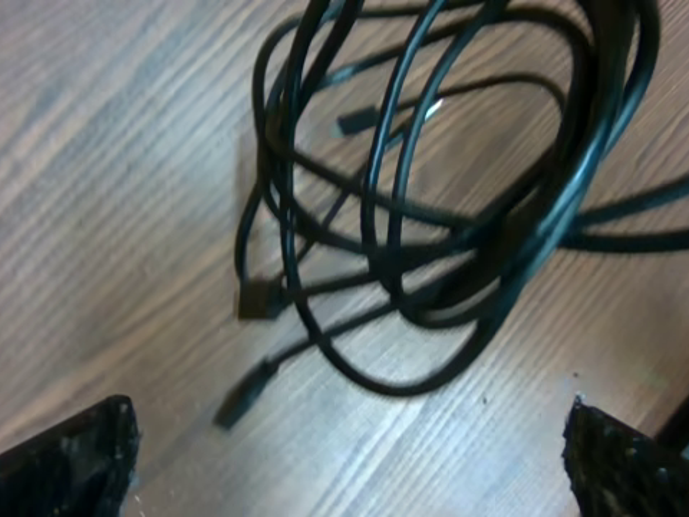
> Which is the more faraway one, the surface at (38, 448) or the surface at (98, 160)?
The surface at (98, 160)
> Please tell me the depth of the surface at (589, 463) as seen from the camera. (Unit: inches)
3.4 inches
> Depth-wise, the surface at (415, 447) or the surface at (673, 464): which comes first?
The surface at (673, 464)
